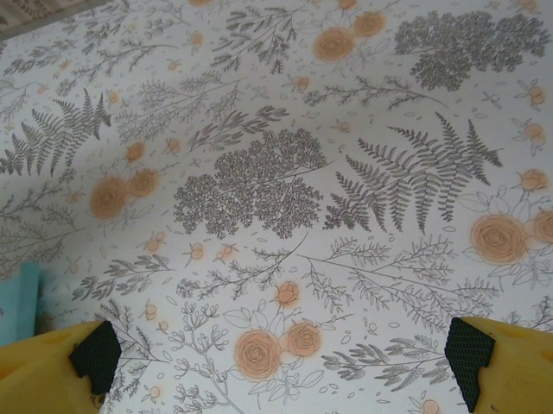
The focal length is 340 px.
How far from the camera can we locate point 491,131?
11.38 inches

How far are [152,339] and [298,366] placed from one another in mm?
134

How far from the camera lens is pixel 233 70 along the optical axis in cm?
36.2

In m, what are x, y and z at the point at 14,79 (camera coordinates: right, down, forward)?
(-0.341, -0.164, 0.429)

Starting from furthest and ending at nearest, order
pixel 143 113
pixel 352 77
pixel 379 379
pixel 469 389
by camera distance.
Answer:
pixel 143 113 → pixel 352 77 → pixel 379 379 → pixel 469 389

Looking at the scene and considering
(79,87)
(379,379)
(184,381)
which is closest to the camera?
(379,379)

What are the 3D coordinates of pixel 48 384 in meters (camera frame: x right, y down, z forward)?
(-0.046, 0.035, 0.066)

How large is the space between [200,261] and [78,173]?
0.182m

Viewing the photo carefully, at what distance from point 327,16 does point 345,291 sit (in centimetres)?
28.3

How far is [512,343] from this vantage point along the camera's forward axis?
7.3 centimetres

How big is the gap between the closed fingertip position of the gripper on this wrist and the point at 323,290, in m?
0.197

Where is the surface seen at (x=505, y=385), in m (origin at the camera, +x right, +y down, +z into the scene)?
(0.049, 0.039, 0.072)

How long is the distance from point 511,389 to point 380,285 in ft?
0.686

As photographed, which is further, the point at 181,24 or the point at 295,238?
the point at 181,24

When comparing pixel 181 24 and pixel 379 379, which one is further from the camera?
pixel 181 24

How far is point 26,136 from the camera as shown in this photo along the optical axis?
39.9 centimetres

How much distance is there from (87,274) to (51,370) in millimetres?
305

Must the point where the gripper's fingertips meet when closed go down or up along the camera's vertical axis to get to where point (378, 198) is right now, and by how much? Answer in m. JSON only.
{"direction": "up", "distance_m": 0.043}

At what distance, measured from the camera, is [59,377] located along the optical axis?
0.070 m

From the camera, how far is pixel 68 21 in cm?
43.6

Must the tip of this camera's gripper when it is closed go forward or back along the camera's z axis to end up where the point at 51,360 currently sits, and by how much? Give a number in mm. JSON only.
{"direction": "back", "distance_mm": 25}

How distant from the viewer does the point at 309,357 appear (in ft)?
0.893

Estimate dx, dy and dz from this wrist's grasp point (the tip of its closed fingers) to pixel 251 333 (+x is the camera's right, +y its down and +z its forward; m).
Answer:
(-0.024, 0.072, 0.193)

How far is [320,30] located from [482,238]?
256mm

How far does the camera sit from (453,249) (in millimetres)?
271

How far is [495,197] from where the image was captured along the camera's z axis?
0.900 feet

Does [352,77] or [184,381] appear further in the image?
[352,77]
